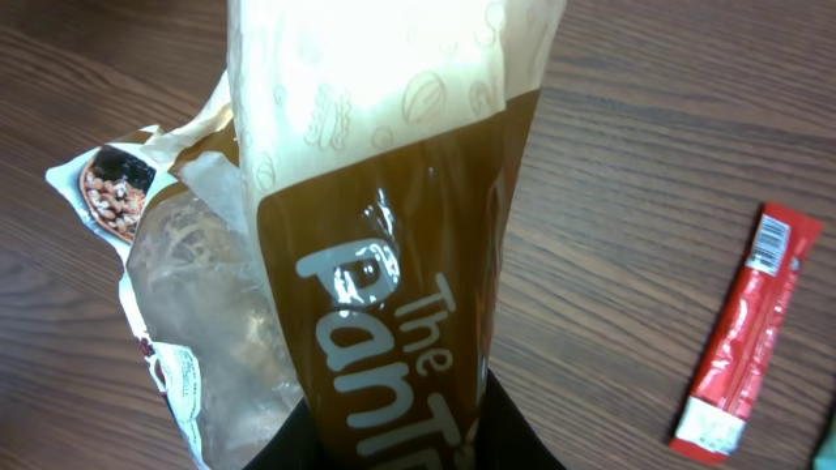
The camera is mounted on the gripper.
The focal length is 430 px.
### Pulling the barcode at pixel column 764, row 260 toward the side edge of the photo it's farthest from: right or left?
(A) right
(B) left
(B) left

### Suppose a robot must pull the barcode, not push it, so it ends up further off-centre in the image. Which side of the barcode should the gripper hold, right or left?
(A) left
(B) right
(B) right

